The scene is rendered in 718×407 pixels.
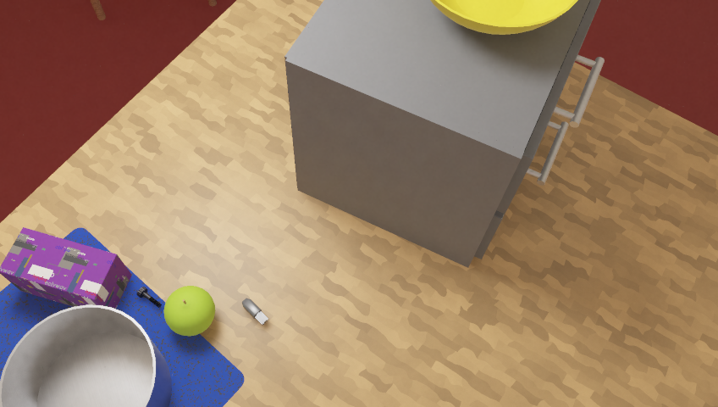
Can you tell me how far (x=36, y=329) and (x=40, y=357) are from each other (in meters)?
0.056

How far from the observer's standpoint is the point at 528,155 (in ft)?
2.226

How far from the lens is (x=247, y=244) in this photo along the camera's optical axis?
0.922m

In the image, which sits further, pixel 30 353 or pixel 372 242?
pixel 372 242

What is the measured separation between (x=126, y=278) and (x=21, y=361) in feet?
0.534

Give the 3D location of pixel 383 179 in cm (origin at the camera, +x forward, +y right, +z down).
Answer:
(82.2, 3.1, -3.0)

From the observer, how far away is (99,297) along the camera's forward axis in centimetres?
81.5

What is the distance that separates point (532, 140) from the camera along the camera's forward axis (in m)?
0.687

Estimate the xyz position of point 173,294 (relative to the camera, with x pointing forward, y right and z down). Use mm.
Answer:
(830, -233, 114)

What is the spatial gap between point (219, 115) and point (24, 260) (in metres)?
0.349

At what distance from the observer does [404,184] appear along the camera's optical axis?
2.655 ft

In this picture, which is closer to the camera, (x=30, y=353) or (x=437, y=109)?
(x=437, y=109)

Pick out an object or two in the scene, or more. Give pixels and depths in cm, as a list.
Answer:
- plug (255, 311): 86.3 cm

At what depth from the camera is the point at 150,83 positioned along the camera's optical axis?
104.4 cm

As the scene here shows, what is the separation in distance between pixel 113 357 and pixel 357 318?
316 millimetres

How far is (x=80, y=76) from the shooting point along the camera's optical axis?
2157 millimetres

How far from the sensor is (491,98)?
0.696 m

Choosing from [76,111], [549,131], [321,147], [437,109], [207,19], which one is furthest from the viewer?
[207,19]
